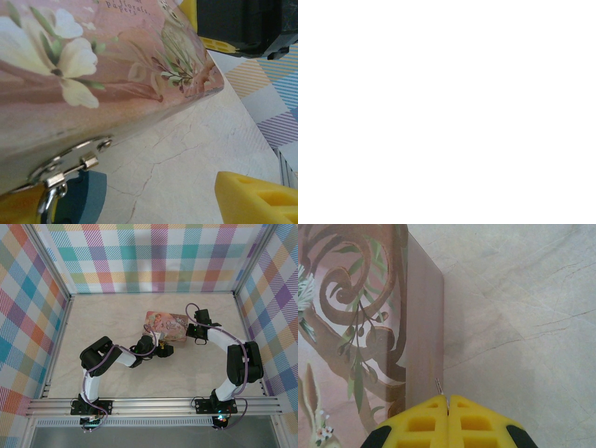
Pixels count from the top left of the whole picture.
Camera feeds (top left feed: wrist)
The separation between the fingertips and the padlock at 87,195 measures 1.2 in.
